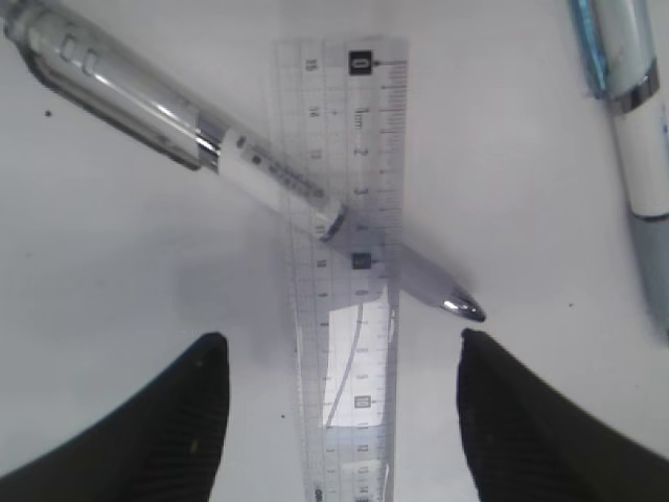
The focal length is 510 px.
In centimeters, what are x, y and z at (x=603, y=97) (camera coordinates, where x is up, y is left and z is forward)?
(3.5, -6.9, 13.4)

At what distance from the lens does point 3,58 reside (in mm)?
118

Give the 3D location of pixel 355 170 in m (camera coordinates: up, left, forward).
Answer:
(0.017, -0.006, 0.135)

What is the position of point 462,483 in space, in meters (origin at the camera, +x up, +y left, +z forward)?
(-0.087, -0.045, 0.181)

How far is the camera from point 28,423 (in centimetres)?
15.5

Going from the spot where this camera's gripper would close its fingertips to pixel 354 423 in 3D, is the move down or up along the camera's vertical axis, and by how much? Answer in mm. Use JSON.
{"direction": "down", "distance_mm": 29}

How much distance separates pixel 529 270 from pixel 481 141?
0.043 metres

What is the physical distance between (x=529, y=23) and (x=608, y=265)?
0.074m

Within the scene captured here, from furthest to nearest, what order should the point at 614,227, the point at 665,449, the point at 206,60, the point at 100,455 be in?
the point at 665,449 > the point at 614,227 > the point at 206,60 > the point at 100,455

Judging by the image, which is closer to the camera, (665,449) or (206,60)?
(206,60)

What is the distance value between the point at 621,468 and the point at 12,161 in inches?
5.48

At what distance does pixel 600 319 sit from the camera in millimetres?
160

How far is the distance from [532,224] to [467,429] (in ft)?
0.204

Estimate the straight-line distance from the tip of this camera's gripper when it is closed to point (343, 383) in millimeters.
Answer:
42

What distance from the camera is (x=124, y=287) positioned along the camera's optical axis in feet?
0.465

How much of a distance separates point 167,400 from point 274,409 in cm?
7.9

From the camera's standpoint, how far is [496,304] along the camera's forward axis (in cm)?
15.5

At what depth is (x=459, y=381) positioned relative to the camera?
118mm

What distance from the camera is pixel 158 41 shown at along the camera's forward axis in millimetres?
120

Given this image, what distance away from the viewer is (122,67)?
11.9 cm

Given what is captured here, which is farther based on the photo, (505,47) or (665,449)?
(665,449)

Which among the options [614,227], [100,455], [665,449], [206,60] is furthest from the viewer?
[665,449]

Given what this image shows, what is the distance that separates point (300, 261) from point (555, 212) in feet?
0.239

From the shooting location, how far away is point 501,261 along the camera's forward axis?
0.150m

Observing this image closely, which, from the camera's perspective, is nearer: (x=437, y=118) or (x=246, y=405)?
(x=437, y=118)

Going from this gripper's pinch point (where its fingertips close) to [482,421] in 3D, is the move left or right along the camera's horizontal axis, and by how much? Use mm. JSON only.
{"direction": "right", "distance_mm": 27}

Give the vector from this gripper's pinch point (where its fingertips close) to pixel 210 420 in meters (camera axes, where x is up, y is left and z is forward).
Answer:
(-0.005, 0.027, -0.018)
